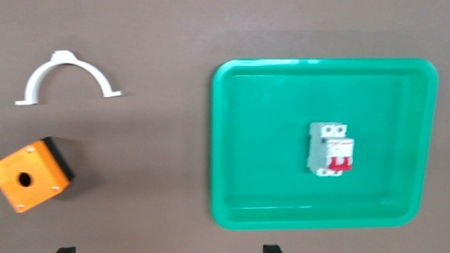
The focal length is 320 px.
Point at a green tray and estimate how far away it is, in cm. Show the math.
Position in the image: (267, 100)
Edge pixels: (211, 144), (428, 144)
Span in pixels = 428 - 211 = 217 px
Real span ~ 32.8 cm
Depth = focal length * real span / span in pixels = 320 * 32.8 / 217 = 48.4 cm
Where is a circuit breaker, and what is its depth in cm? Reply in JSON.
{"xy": [331, 151], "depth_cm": 43.7}
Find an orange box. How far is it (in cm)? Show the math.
Position in the image: (33, 174)
Edge pixels: (19, 150), (45, 200)
Span in pixels = sqrt((45 - 19)**2 + (200 - 150)**2) = 56 px
Real span ~ 7.7 cm
Depth = focal length * real span / span in pixels = 320 * 7.7 / 56 = 44.0 cm
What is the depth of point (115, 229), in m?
0.522
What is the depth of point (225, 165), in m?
0.502
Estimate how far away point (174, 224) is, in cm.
52.3
